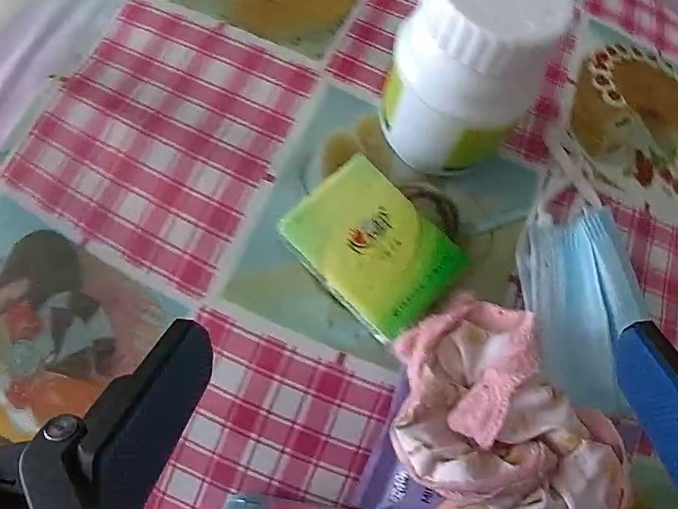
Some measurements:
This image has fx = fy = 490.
Would the small green box at <357, 234> make it through a 3 inches-wide passage? -> yes
How far is the pink patterned cloth at <481, 431> to the small green box at <357, 234>? Measure in inches. Answer in a sentence. -> Measured in 3D, the distance from the pink patterned cloth at <481, 431> to the small green box at <357, 234> is 3.3 inches.
How far away from the viewer does the pink patterned cloth at <481, 431> sit? Measure in inches. Answer in a sentence. -> The picture puts the pink patterned cloth at <481, 431> at a depth of 5.2 inches.
